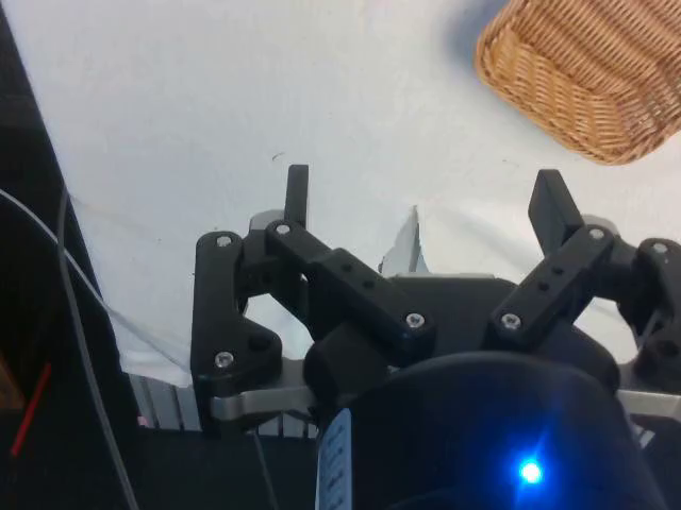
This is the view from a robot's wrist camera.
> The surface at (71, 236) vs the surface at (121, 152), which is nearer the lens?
The surface at (121, 152).
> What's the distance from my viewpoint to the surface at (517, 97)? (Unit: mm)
Approximately 543 mm.
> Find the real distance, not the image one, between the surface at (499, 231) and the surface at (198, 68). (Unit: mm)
Approximately 350 mm.
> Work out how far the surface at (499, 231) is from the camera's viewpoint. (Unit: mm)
Approximately 701 mm.
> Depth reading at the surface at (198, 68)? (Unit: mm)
Approximately 581 mm.
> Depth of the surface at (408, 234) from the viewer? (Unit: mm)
Approximately 712 mm.
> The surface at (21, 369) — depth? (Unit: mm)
Approximately 1130 mm.
